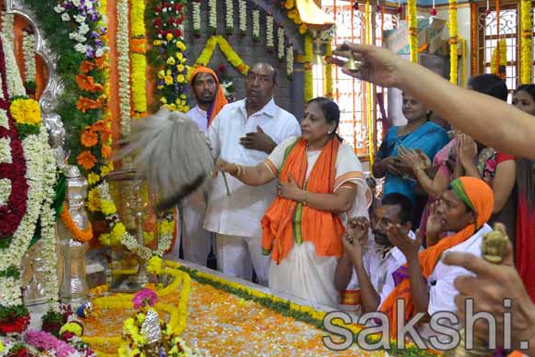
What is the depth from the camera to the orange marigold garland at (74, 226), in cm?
399.2
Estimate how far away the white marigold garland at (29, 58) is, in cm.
439.8
